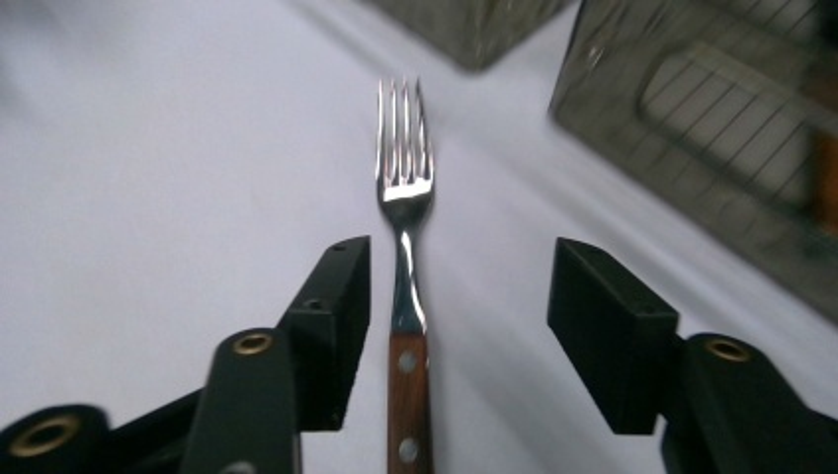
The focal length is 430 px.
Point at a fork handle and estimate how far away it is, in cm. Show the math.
Pixel: (408, 399)
Opposite edges: (388, 403), (427, 403)
Size in pixels = 427 − 388 = 39 px
Real size ≈ 1.3 cm
Depth = focal length × real size / size in pixels = 430 × 1.3 / 39 = 14.3 cm
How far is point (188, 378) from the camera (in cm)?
15.5
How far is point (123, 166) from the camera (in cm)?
19.9
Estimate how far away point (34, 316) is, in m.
0.171
